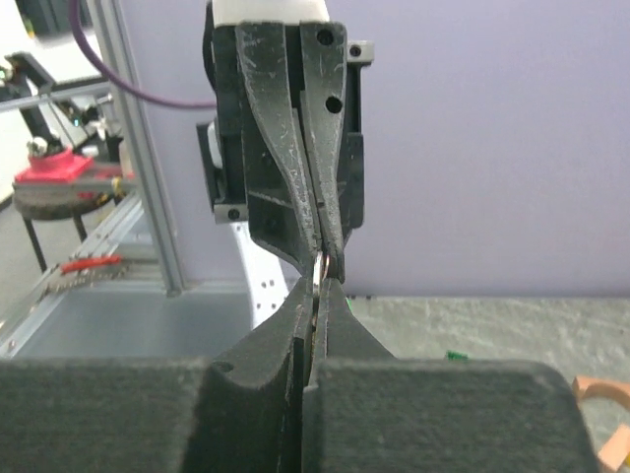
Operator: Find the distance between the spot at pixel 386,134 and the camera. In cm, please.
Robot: About 67.4 cm
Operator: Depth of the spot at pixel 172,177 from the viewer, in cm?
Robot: About 73.0 cm
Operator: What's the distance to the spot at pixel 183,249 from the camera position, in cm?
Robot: About 80.5 cm
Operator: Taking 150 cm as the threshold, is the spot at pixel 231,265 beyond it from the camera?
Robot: No
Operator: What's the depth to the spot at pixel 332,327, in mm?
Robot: About 97 mm
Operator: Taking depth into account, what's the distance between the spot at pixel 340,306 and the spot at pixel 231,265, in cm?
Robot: About 73.0 cm
